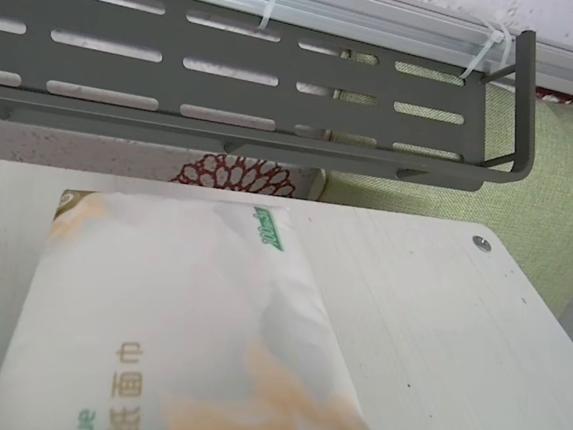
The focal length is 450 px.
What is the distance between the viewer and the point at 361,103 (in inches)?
14.03

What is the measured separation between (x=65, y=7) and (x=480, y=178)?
1.062 feet

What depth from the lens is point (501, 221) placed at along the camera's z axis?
1.543ft

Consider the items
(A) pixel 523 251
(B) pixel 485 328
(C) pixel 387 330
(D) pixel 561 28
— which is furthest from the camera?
(A) pixel 523 251

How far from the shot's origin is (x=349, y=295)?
23.5cm

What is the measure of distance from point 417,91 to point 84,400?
34.9cm

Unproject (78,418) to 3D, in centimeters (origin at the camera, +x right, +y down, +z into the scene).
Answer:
(-3.6, 3.3, 7.1)

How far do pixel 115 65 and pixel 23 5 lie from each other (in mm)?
65

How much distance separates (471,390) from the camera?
22.8 centimetres

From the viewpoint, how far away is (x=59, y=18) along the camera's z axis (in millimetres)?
270

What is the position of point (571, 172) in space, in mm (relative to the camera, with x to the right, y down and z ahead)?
(260, -36, 496)

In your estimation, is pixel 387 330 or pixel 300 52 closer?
pixel 387 330

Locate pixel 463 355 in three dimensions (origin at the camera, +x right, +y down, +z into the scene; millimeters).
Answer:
(83, 65, 241)

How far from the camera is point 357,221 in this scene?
0.935 feet

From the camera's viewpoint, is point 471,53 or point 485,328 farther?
point 471,53

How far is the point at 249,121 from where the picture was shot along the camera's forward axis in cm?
31.9

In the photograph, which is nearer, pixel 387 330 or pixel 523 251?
pixel 387 330

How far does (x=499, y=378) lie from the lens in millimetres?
241

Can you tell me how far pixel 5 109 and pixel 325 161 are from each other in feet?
0.702

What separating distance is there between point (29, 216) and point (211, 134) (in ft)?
0.449

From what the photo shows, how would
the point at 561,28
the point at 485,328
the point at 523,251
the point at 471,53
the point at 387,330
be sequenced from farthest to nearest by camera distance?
the point at 523,251 > the point at 561,28 > the point at 471,53 > the point at 485,328 > the point at 387,330

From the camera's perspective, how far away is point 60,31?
0.894 feet

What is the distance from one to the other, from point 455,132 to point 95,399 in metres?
0.362
